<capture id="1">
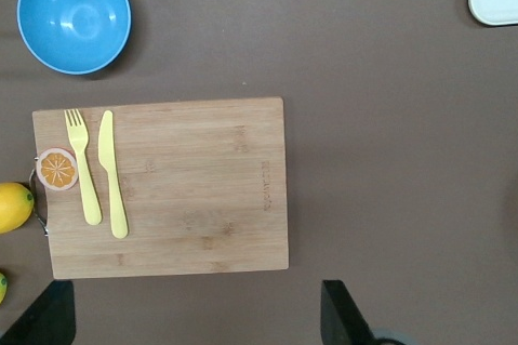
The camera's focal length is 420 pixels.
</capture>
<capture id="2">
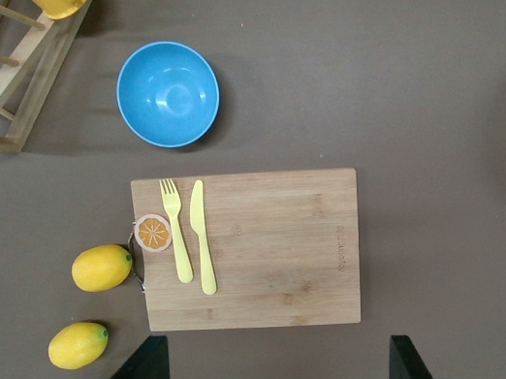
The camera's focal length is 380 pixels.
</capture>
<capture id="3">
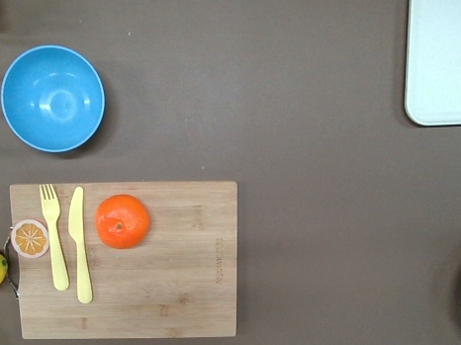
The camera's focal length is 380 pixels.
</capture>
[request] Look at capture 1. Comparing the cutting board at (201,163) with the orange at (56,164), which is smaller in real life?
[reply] orange
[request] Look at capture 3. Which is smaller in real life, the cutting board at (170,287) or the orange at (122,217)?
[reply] orange
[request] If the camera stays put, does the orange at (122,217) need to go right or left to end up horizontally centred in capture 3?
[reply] right
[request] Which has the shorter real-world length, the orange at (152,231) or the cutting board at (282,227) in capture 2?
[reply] orange
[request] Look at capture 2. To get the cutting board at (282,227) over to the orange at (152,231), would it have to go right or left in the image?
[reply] left
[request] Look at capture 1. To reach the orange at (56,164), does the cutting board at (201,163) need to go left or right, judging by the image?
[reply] left
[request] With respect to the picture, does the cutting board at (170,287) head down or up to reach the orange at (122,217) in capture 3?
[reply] up
